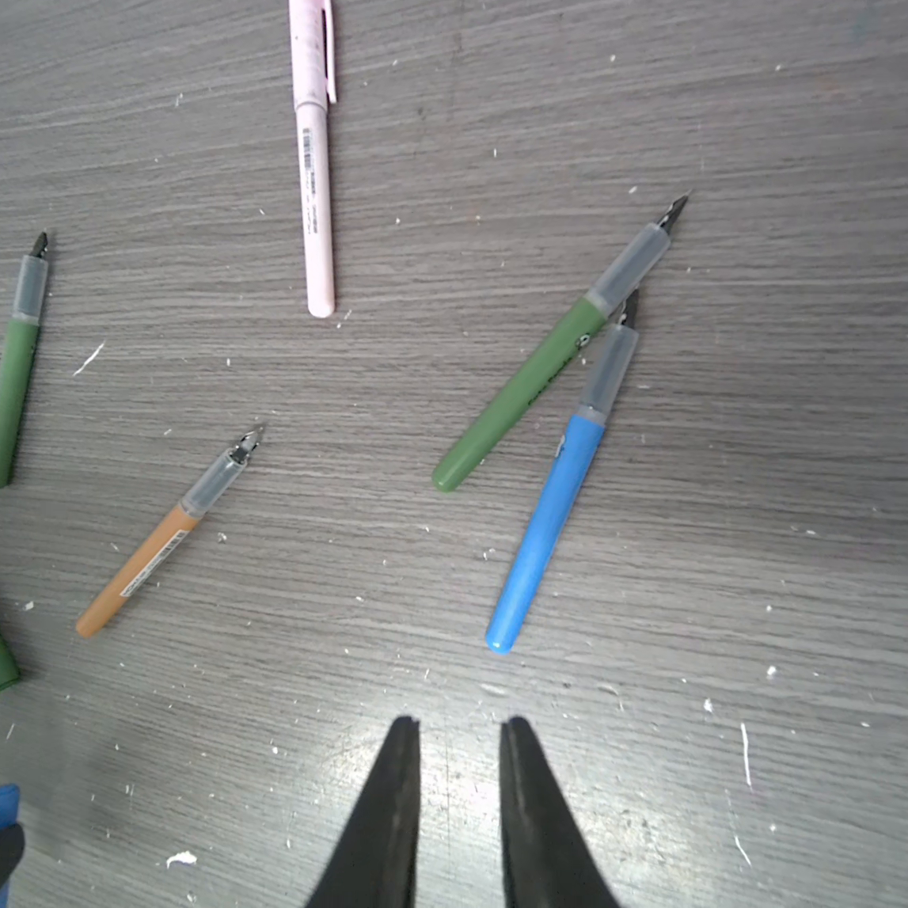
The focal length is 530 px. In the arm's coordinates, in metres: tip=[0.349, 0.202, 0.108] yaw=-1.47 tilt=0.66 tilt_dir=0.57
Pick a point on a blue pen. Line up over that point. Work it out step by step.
Blue pen: at (620, 339)
Where the gripper would land: (563, 629)
Gap right in the image ≈ 0.022 m
Gap up in the image ≈ 0.090 m
Image right, in the arm's axes = (cos(yaw), sin(yaw)) = (cos(-1.47), sin(-1.47)) = (0.101, -0.995)
Image up, in the arm's axes = (-sin(yaw), cos(yaw)) = (0.995, 0.101)
Move = gap right × image right + gap up × image up = 0.022 × (0.101, -0.995) + 0.090 × (0.995, 0.101) = (0.092, -0.013) m
Target = tip + move = (0.349, 0.202) + (0.092, -0.013) = (0.441, 0.189) m
Distance to move = √(0.092² + (-0.013)²) = 0.093 m
Already lined up (within 0.02 m)? 0.093 ≥ 0.02, so no
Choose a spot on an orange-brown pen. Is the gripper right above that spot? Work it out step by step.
Orange-brown pen: at (198, 500)
Where the gripper would land: (563, 629)
Gap right in the image ≈ -0.150 m
Gap up in the image ≈ 0.041 m
Image right, in the arm's axes = (cos(yaw), sin(yaw)) = (cos(-1.47), sin(-1.47)) = (0.101, -0.995)
Image up, in the arm's axes = (-sin(yaw), cos(yaw)) = (0.995, 0.101)
Move = gap right × image right + gap up × image up = -0.150 × (0.101, -0.995) + 0.041 × (0.995, 0.101) = (0.026, 0.153) m
Target = tip + move = (0.349, 0.202) + (0.026, 0.153) = (0.375, 0.355) m
Distance to move = √(0.026² + 0.153²) = 0.155 m
Lined up (within 0.02 m)? 0.155 ≥ 0.02, so no
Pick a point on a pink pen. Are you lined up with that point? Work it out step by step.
Pink pen: at (314, 88)
Where the gripper would land: (563, 629)
Gap right in the image ≈ -0.095 m
Gap up in the image ≈ 0.199 m
Image right, in the arm's axes = (cos(yaw), sin(yaw)) = (cos(-1.47), sin(-1.47)) = (0.101, -0.995)
Image up, in the arm's axes = (-sin(yaw), cos(yaw)) = (0.995, 0.101)
Move = gap right × image right + gap up × image up = -0.095 × (0.101, -0.995) + 0.199 × (0.995, 0.101) = (0.188, 0.115) m
Target = tip + move = (0.349, 0.202) + (0.188, 0.115) = (0.537, 0.317) m
Distance to move = √(0.188² + 0.115²) = 0.220 m
Lined up (within 0.02 m)? 0.220 ≥ 0.02, so no
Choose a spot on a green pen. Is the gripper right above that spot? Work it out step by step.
Green pen: at (631, 266)
Where the gripper would land: (563, 629)
Gap right in the image ≈ 0.026 m
Gap up in the image ≈ 0.113 m
Image right, in the arm's axes = (cos(yaw), sin(yaw)) = (cos(-1.47), sin(-1.47)) = (0.101, -0.995)
Image up, in the arm's axes = (-sin(yaw), cos(yaw)) = (0.995, 0.101)
Move = gap right × image right + gap up × image up = 0.026 × (0.101, -0.995) + 0.113 × (0.995, 0.101) = (0.115, -0.014) m
Target = tip + move = (0.349, 0.202) + (0.115, -0.014) = (0.464, 0.188) m
Distance to move = √(0.115² + (-0.014)²) = 0.116 m
Lined up (within 0.02 m)? 0.116 ≥ 0.02, so no
